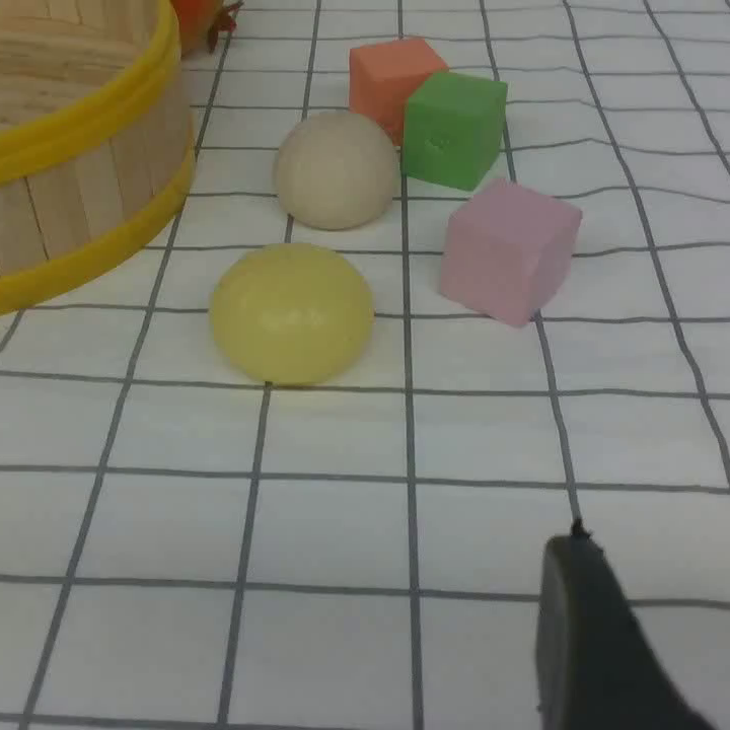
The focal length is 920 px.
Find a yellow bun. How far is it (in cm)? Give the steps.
Pixel: (292, 314)
Endpoints: (208, 314), (373, 314)
Span in the image = 373 - 208 = 165 px
True span ≈ 5.4 cm
Distance from the camera = focal length · true span / span in the image = 920 · 5.4 / 165 = 30.1 cm
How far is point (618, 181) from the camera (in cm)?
38.6
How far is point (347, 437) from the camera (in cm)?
28.9
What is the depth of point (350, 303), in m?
0.294
